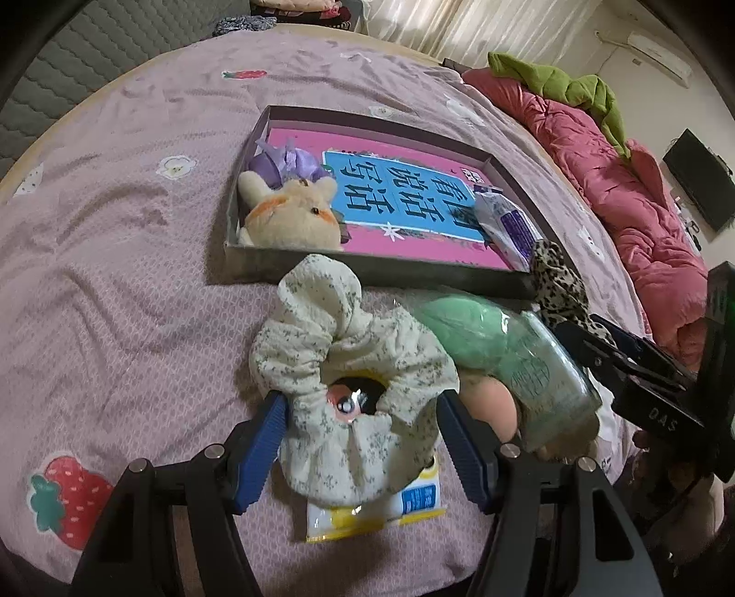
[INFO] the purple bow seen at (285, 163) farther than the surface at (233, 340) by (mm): 23
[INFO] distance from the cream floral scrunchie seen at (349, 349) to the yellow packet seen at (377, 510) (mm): 77
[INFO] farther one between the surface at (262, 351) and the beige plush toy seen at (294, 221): beige plush toy seen at (294, 221)
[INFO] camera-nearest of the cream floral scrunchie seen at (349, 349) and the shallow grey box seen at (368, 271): cream floral scrunchie
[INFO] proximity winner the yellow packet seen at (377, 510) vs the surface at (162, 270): yellow packet seen at (377, 510)
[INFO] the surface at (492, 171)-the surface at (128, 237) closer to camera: surface at (128, 237)
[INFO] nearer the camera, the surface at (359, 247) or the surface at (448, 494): surface at (448, 494)
